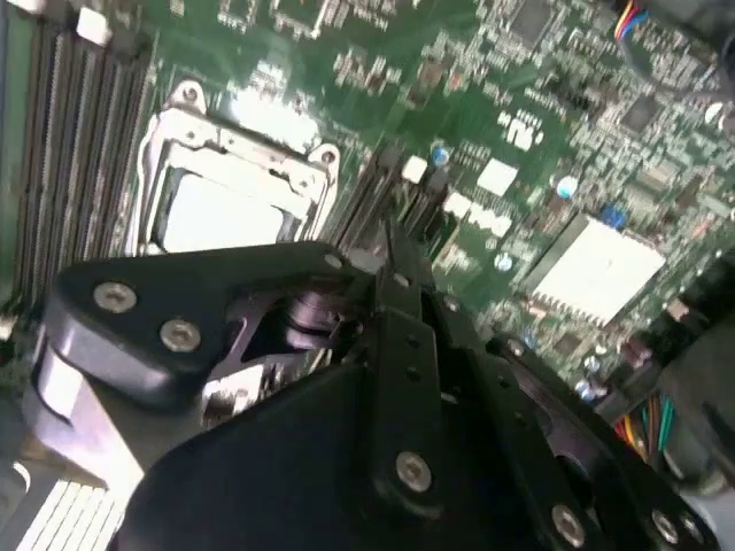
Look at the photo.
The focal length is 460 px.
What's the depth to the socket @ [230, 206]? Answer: 7.3 in.
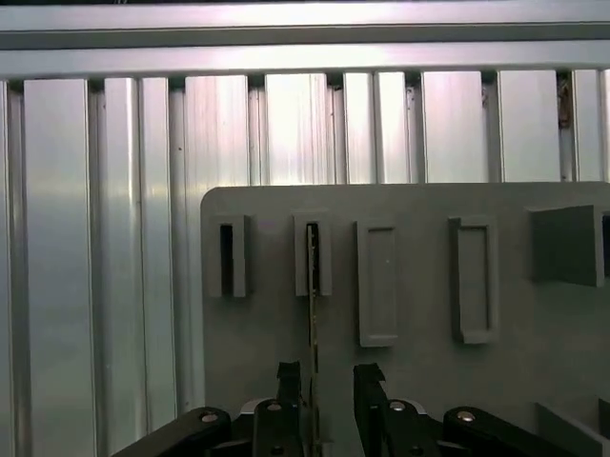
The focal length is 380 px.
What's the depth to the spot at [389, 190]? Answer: 7.1 in.
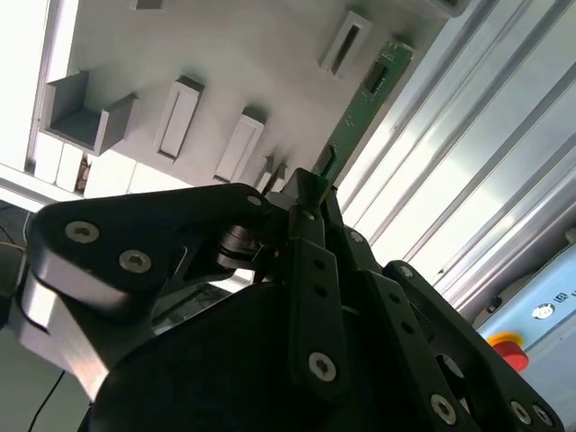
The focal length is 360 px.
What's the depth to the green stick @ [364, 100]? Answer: 6.0 in.
